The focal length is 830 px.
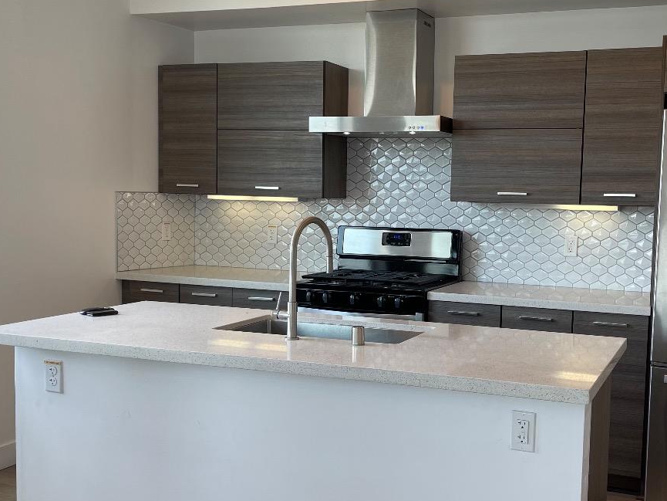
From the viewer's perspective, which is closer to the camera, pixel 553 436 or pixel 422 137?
pixel 553 436

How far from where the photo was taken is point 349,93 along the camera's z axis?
5.18 metres

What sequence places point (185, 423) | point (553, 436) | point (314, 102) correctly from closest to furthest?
point (553, 436)
point (185, 423)
point (314, 102)

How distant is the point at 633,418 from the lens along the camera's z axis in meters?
3.89

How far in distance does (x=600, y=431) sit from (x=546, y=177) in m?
1.98

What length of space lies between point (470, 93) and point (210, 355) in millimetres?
2441

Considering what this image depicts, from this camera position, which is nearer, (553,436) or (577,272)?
(553,436)

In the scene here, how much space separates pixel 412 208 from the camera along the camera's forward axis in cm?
502

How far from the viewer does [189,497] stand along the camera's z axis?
2.91 metres

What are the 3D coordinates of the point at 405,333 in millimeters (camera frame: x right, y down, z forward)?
(275, 315, 3140)

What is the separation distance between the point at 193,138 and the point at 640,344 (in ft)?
9.69

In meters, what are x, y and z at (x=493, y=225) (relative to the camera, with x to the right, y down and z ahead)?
(0.94, -0.15, 4.80)

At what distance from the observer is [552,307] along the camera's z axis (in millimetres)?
4041

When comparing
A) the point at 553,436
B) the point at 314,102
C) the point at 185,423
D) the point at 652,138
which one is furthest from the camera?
the point at 314,102

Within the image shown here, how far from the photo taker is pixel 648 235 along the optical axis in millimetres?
4391

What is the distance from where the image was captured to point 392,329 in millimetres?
3153

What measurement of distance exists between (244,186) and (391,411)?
279cm

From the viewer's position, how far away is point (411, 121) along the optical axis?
14.6 feet

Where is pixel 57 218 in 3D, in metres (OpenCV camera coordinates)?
(-1.50, -0.18, 4.69)

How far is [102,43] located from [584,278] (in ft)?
10.1

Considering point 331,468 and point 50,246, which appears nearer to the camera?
point 331,468

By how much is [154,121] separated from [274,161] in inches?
35.5

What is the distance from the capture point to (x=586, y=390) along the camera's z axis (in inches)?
85.4
